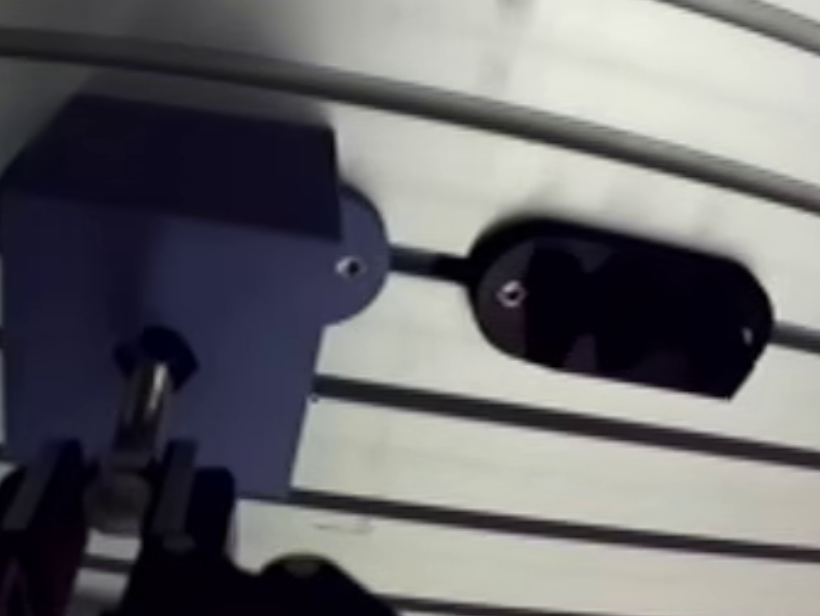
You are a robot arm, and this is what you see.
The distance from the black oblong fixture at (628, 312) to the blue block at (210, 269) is 14 centimeters.
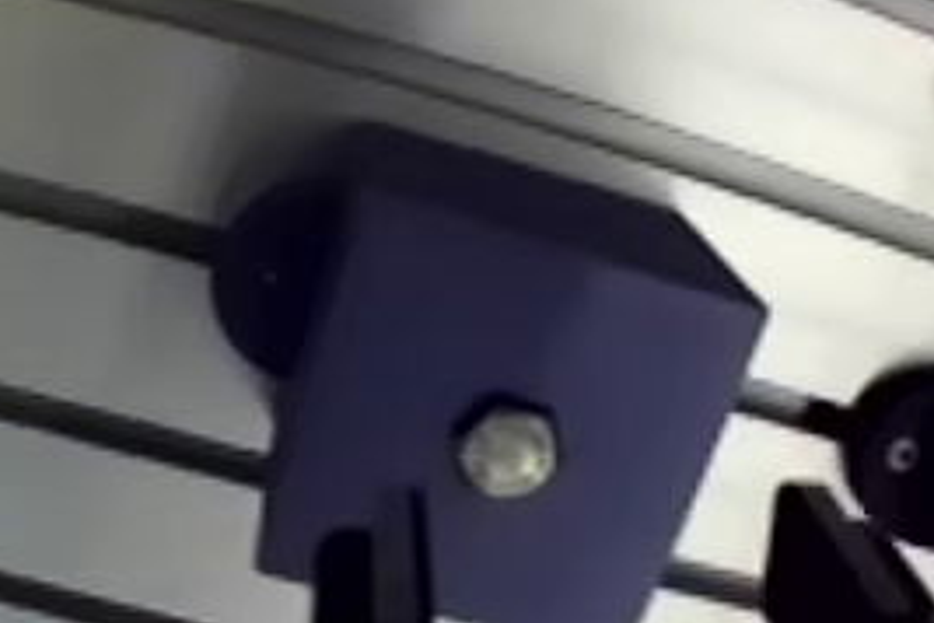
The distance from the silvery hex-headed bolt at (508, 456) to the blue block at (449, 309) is 3 centimeters.
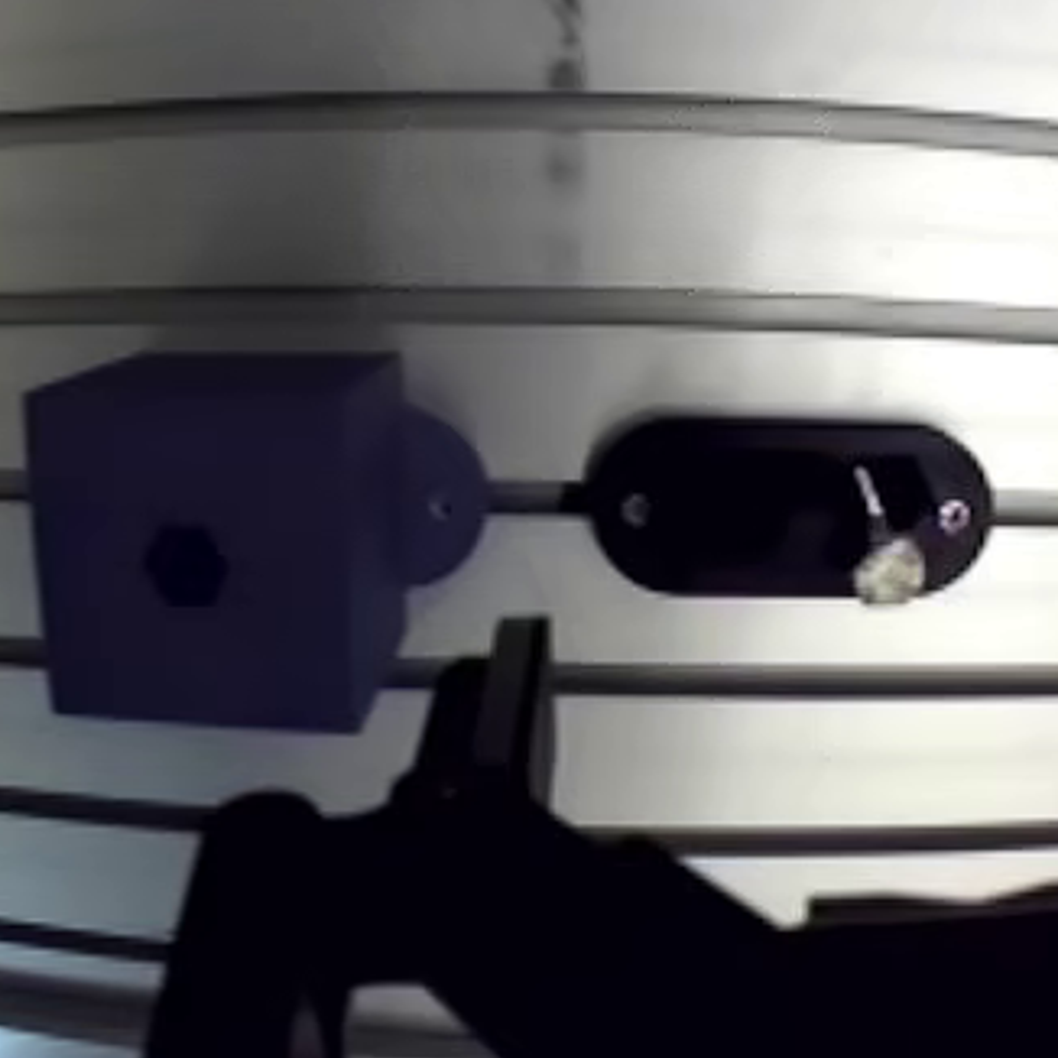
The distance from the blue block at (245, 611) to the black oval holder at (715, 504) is 12 centimeters.
